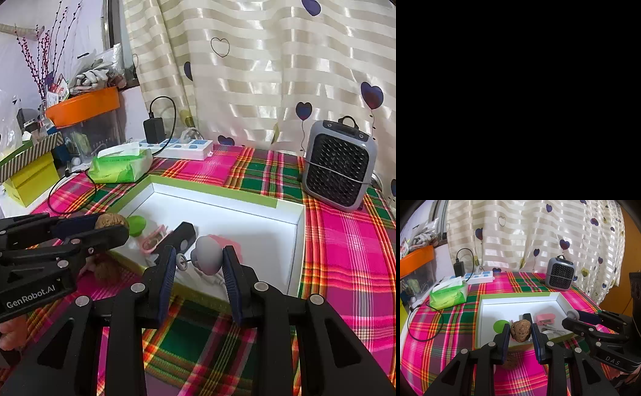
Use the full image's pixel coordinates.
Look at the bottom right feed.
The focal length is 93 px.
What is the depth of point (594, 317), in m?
0.116
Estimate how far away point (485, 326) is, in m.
0.197
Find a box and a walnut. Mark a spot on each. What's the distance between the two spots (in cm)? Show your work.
Box: at (519, 294), depth ≈ 25.6 cm
Walnut: at (520, 330), depth ≈ 10.6 cm
Gap in the image plane ≈ 5.5 cm
Depth gap = 25.6 - 10.6 = 15.0 cm
Distance = sqrt(gap in the image plane^2 + depth gap^2) = sqrt(5.5^2 + 15.0^2) = 16.0 cm
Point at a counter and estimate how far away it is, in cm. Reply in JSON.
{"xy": [445, 320], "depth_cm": 18.4}
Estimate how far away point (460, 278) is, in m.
0.239
